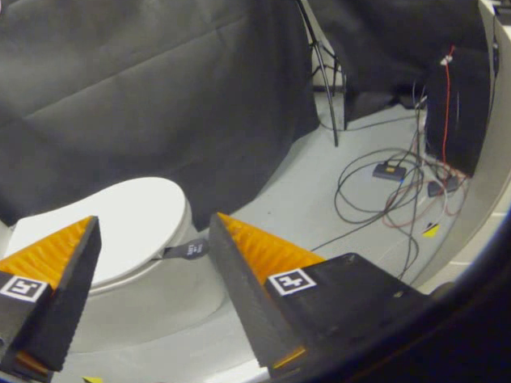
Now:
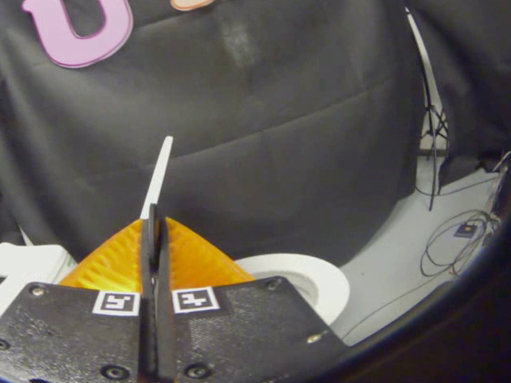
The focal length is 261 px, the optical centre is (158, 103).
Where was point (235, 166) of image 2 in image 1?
[91, 108]
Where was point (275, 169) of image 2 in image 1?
[128, 107]
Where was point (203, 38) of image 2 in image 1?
[58, 5]
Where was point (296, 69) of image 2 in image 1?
[136, 19]
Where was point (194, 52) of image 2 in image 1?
[46, 19]
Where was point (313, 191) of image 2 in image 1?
[175, 124]
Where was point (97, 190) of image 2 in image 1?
out of view
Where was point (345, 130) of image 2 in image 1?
[197, 67]
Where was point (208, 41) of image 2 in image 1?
[62, 7]
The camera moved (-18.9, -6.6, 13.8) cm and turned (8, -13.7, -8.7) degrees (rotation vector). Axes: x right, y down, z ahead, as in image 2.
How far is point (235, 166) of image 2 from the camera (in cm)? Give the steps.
Same point in image 1: (91, 108)
Lens distortion: too large to triangulate
Estimated depth ≈ 54.2 cm
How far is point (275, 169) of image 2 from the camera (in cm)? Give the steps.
Same point in image 1: (128, 107)
Lens distortion: too large to triangulate
Estimated depth ≈ 53.5 cm
